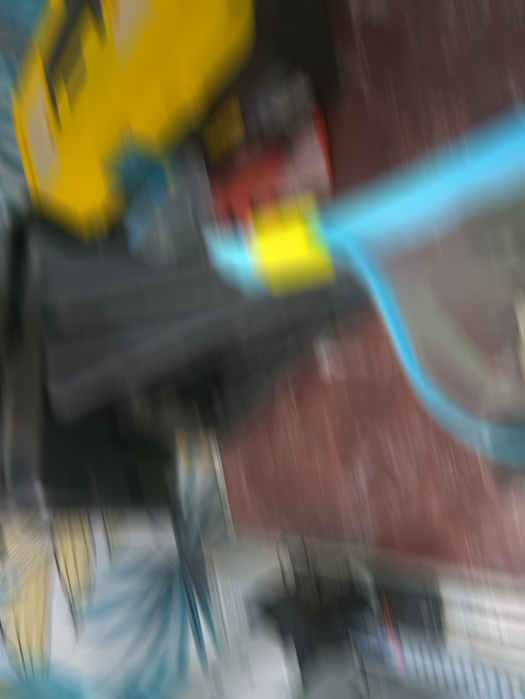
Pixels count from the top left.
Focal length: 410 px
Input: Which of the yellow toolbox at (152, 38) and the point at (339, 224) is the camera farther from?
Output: yellow toolbox at (152, 38)
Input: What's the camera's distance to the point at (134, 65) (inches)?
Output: 16.5
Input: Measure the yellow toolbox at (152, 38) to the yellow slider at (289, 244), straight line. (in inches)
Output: 15.1
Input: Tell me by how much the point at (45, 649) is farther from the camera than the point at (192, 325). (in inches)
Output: 15.5
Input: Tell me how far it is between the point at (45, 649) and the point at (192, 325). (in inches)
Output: 25.0
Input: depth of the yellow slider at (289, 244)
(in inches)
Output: 3.5
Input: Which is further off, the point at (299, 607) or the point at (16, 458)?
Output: point at (299, 607)
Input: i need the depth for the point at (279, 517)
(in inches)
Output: 22.0
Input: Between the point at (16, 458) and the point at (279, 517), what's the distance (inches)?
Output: 20.0
